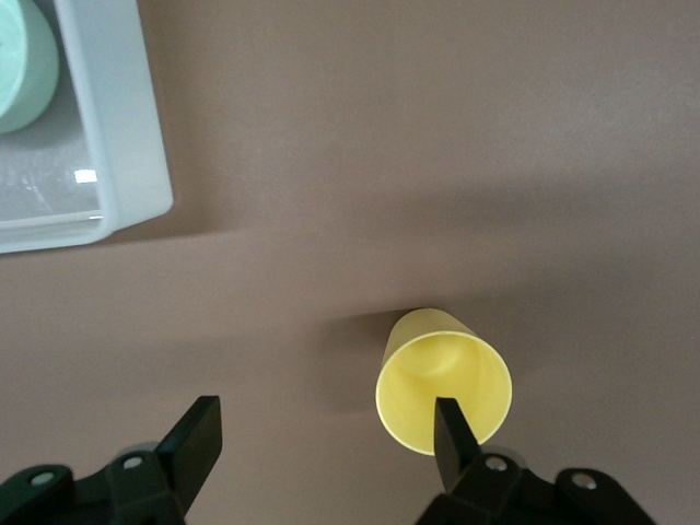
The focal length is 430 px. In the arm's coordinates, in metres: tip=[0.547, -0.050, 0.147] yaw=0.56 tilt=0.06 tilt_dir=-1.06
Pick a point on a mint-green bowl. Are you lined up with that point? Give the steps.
Mint-green bowl: at (27, 44)
Spot straight below the gripper: (340, 321)
Gap right in the image: about -0.174 m
Gap up in the image: about 0.181 m
Image right, in the arm's axes = (cos(yaw), sin(yaw)) = (cos(0.56), sin(0.56)) = (0.847, 0.531)
Image up, in the arm's axes = (-sin(yaw), cos(yaw)) = (-0.531, 0.847)
Move = gap right * image right + gap up * image up = -0.174 * (0.847, 0.531) + 0.181 * (-0.531, 0.847) = (-0.243, 0.061) m
Target = tip + move = (0.547, -0.050) + (-0.243, 0.061) = (0.304, 0.011) m
Distance to move = sqrt((-0.243)^2 + 0.061^2) = 0.251 m
Lined up (within 0.02 m)? 0.251 >= 0.02, so no
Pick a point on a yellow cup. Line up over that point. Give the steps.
Yellow cup: at (435, 358)
Spot straight below the gripper: (340, 321)
Gap right in the image: about 0.071 m
Gap up in the image: about -0.029 m
Image right, in the arm's axes = (cos(yaw), sin(yaw)) = (cos(0.56), sin(0.56)) = (0.847, 0.531)
Image up, in the arm's axes = (-sin(yaw), cos(yaw)) = (-0.531, 0.847)
Move = gap right * image right + gap up * image up = 0.071 * (0.847, 0.531) + (-0.029) * (-0.531, 0.847) = (0.076, 0.013) m
Target = tip + move = (0.547, -0.050) + (0.076, 0.013) = (0.623, -0.037) m
Distance to move = sqrt(0.076^2 + 0.013^2) = 0.077 m
Lined up before moving (within 0.02 m)? 0.077 >= 0.02, so no
